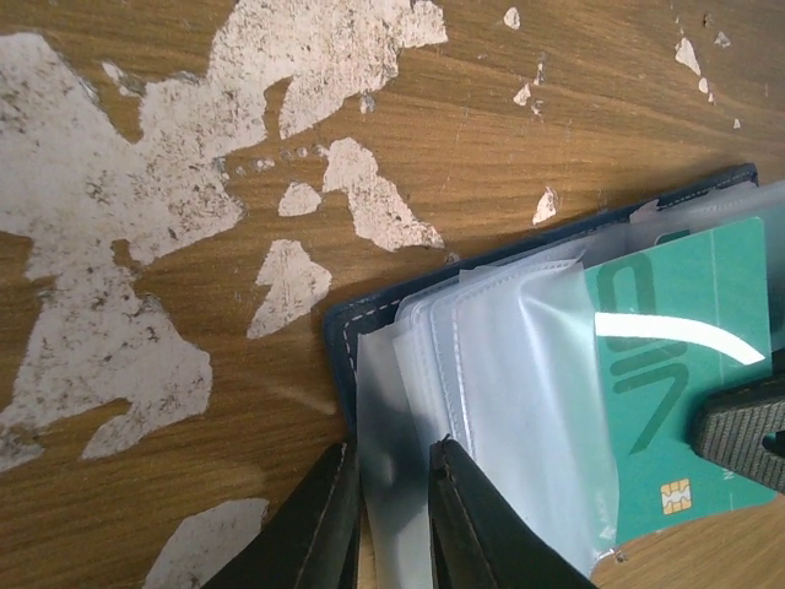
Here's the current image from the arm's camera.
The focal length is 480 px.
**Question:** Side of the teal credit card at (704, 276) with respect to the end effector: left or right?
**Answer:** The answer is right.

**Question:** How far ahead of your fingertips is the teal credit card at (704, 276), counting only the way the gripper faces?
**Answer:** 0.030 metres along the approach axis.

